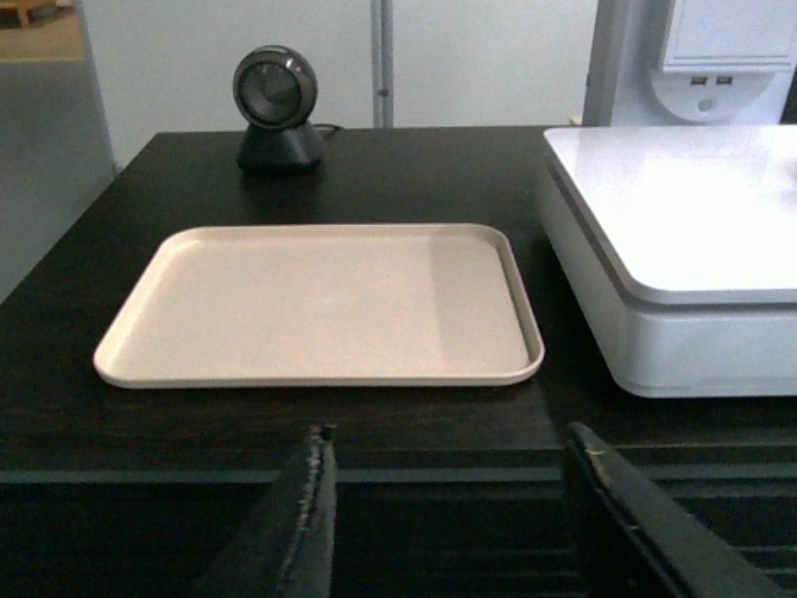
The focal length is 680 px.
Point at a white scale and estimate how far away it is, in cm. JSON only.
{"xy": [715, 316], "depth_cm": 37.6}
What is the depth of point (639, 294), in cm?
37.9
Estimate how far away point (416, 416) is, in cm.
41.6
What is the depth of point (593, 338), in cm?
47.3
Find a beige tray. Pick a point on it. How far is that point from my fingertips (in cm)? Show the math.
Where the fingertips would meet: pixel (443, 441), depth ≈ 10.0 cm
Beige tray: pixel (254, 306), depth ≈ 52.3 cm
Forward = object depth − fingertip depth = 52.3 − 10.0 = 42.3 cm
Right of the fingertips ≈ -10.9 cm
Down from the fingertips ≈ -0.8 cm
Distance = √(forward² + right² + down²) = √(42.3² + (-10.9)² + (-0.8)²) = 43.7 cm
